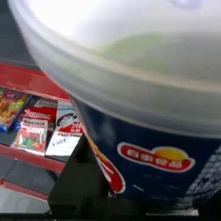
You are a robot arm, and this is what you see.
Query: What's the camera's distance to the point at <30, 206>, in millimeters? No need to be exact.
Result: 1055 mm from the camera.
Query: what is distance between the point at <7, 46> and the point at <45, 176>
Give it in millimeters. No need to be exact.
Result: Roughly 833 mm in a straight line.
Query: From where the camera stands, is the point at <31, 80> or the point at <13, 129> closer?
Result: The point at <31, 80>, it seems.
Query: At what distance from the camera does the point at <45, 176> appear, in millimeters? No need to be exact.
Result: Roughly 1056 mm.
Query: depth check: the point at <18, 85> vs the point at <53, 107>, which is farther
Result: The farther one is the point at <53, 107>.
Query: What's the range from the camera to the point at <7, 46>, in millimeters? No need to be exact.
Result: Roughly 368 mm.
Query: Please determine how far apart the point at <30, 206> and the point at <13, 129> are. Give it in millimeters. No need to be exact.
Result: Close to 518 mm.
